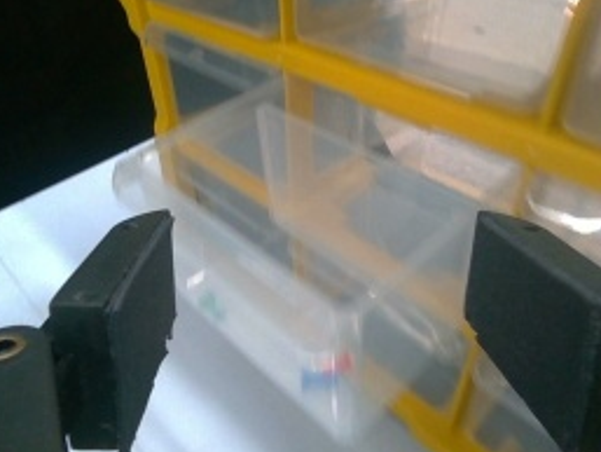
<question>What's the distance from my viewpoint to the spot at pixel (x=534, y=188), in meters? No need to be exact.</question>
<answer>Approximately 0.17 meters.</answer>
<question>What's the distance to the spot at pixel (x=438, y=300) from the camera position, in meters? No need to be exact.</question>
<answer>Approximately 0.18 meters.</answer>
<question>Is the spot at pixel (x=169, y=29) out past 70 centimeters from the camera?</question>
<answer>No.</answer>
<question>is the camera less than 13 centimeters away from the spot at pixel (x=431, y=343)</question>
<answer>No.</answer>
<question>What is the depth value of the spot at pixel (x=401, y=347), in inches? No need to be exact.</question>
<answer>Approximately 7 inches.</answer>
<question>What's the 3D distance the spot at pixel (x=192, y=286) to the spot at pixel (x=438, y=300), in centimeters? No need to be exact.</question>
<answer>Approximately 11 centimeters.</answer>
